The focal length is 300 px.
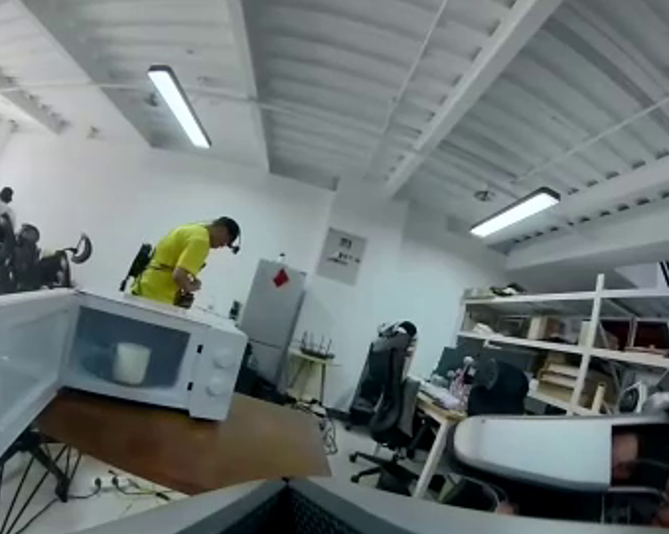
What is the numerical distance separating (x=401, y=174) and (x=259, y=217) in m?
1.732

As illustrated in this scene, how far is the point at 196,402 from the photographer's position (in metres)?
0.643

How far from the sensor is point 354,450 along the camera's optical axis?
2.401 meters

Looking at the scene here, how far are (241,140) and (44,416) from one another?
3646mm

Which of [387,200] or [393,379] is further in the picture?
[387,200]

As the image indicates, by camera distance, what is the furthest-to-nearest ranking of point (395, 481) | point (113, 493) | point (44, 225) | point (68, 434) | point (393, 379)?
point (44, 225) > point (393, 379) > point (395, 481) > point (113, 493) > point (68, 434)

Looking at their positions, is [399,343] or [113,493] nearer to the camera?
[113,493]

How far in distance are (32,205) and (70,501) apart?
4.386 meters

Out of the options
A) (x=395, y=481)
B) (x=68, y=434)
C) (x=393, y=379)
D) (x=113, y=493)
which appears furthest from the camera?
(x=393, y=379)

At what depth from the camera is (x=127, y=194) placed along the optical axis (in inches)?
133.18

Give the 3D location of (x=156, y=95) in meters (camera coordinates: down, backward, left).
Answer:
(-1.657, -2.356, 1.556)

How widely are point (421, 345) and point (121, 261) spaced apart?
3.954 meters

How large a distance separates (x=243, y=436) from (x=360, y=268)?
2982 mm

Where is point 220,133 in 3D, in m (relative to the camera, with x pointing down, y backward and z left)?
(-1.642, -3.341, 1.308)

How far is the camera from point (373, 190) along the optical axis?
3753 mm

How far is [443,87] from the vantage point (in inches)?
81.95

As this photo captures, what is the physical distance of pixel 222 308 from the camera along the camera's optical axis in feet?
11.202

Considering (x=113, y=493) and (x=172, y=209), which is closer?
(x=113, y=493)

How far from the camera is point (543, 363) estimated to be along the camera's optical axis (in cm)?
236.3

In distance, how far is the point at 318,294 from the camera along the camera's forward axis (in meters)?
3.419

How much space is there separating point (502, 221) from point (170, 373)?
120.15 inches

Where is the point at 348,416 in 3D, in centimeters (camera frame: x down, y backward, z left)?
(174.1, -320.1, -19.5)

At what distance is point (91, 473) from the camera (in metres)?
0.943
